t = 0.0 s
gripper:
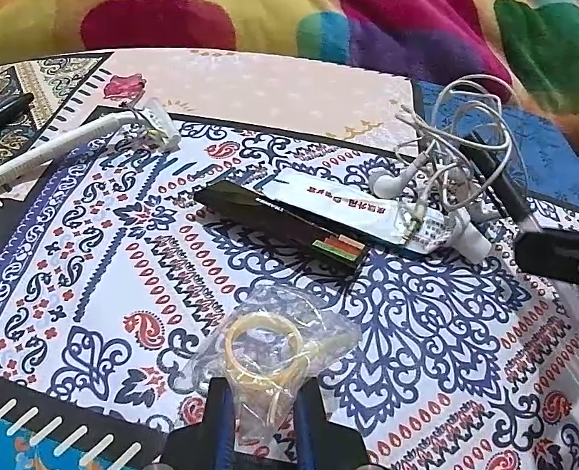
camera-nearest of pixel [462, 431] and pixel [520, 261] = Pixel [462, 431]
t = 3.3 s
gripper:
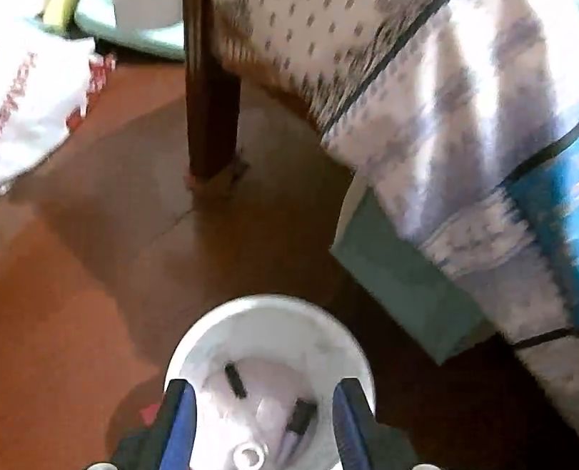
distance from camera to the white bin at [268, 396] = 497 mm
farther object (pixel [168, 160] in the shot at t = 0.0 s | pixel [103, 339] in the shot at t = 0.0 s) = Pixel [168, 160] in the shot at t = 0.0 s
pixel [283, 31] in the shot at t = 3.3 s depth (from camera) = 310 mm
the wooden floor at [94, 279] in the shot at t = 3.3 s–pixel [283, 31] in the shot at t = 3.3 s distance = 437 mm
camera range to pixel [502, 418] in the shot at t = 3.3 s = 560 mm
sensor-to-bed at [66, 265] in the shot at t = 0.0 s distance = 162 mm
